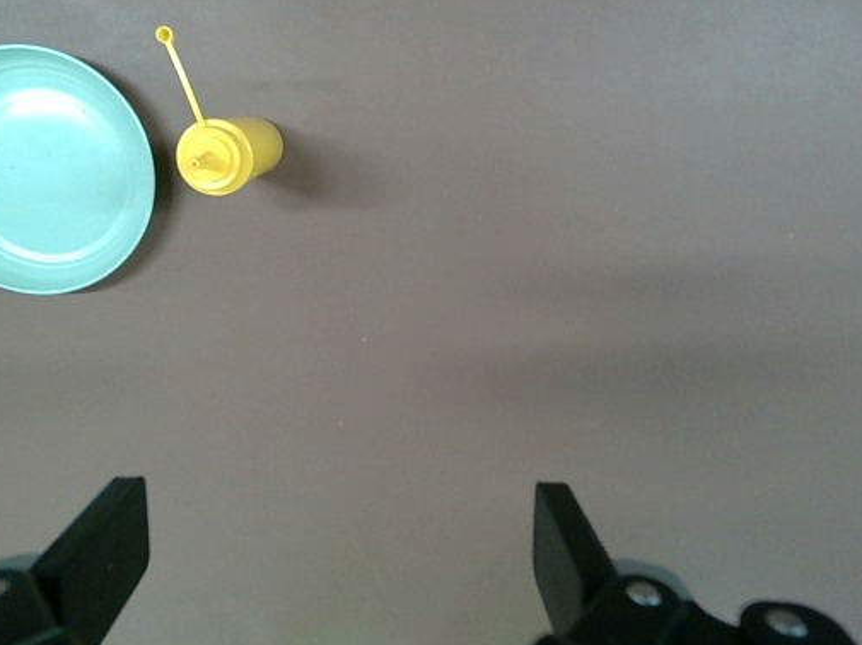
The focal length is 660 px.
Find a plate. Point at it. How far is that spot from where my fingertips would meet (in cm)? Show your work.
Where the fingertips would meet: at (346, 495), depth ≈ 16.4 cm
Plate: at (28, 154), depth ≈ 53.9 cm
Ahead = object depth - fingertip depth = 53.9 - 16.4 = 37.5 cm
Right of the fingertips ≈ -28.7 cm
Down from the fingertips ≈ -14.3 cm
Distance = sqrt(ahead^2 + right^2 + down^2) = sqrt(37.5^2 + (-28.7)^2 + (-14.3)^2) = 49.3 cm
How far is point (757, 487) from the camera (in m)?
0.613
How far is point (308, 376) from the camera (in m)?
0.587
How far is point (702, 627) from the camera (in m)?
0.102
